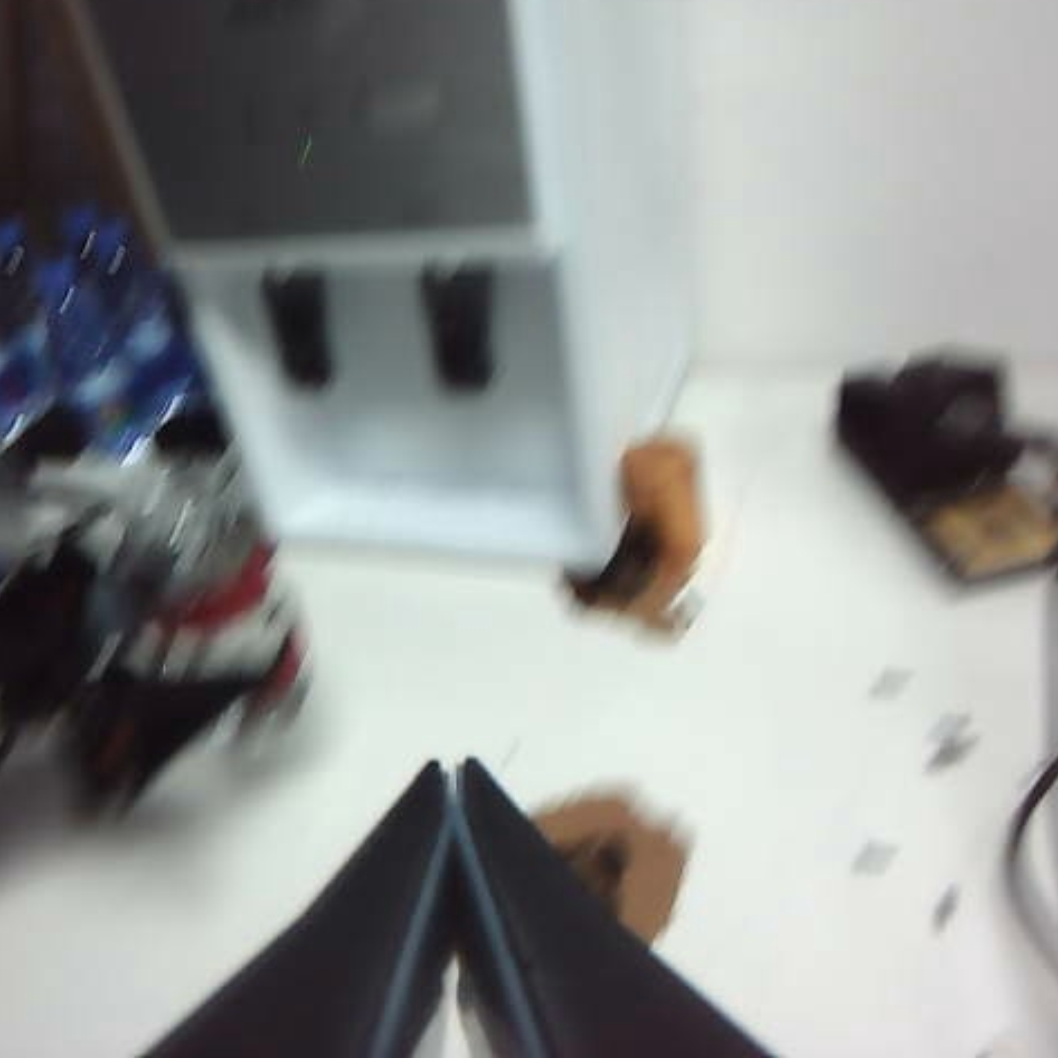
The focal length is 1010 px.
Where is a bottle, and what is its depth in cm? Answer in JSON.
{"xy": [206, 600], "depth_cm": 44.6}
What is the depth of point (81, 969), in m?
0.484
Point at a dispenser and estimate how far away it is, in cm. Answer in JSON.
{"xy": [379, 121], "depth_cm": 49.0}
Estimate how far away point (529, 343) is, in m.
0.578
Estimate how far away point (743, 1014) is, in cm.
41.1
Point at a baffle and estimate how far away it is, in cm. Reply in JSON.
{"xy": [300, 325], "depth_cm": 59.8}
